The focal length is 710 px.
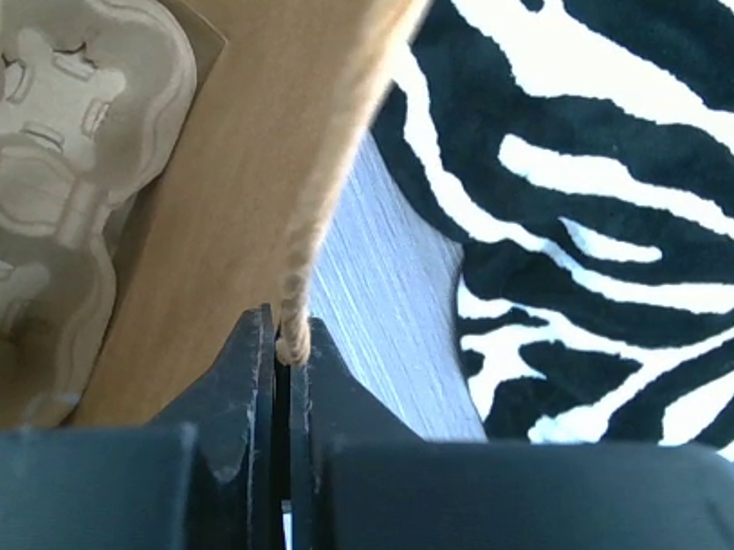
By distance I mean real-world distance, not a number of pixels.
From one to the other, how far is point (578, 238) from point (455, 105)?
11.2 cm

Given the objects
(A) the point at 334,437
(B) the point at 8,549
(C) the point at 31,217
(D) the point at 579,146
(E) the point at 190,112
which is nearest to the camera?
(B) the point at 8,549

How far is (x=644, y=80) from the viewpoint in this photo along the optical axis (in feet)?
1.33

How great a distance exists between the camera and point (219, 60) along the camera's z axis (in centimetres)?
29.4

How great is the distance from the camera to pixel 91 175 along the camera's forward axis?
10.46 inches

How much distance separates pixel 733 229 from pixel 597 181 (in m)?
0.08

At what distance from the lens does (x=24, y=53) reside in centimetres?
24.9

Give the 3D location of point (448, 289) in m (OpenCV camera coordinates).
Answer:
(0.057, 0.010, 0.518)

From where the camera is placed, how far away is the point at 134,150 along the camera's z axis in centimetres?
27.5

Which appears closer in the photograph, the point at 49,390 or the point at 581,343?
the point at 49,390

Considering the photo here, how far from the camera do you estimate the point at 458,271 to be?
523 millimetres

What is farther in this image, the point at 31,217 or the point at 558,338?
the point at 558,338

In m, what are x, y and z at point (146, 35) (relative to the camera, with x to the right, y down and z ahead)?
(-0.087, -0.095, 0.269)

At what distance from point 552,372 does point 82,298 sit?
0.34 m

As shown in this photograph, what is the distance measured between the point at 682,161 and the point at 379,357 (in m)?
0.22

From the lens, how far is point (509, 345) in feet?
1.67

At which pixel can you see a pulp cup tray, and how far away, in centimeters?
(8, 172), 24.8 centimeters

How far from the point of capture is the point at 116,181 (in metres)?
0.27
